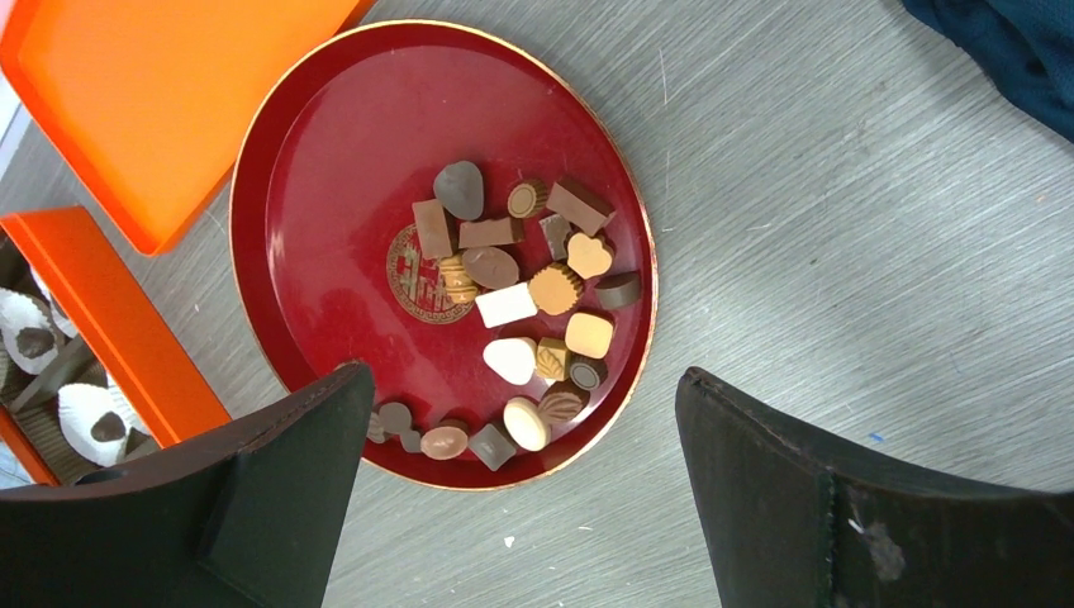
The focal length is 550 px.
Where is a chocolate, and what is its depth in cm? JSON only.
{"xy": [490, 265], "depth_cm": 33.2}
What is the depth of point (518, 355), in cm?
34.4
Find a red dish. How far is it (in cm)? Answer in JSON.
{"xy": [416, 95], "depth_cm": 33.6}
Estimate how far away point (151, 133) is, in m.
0.418
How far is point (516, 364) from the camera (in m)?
0.346
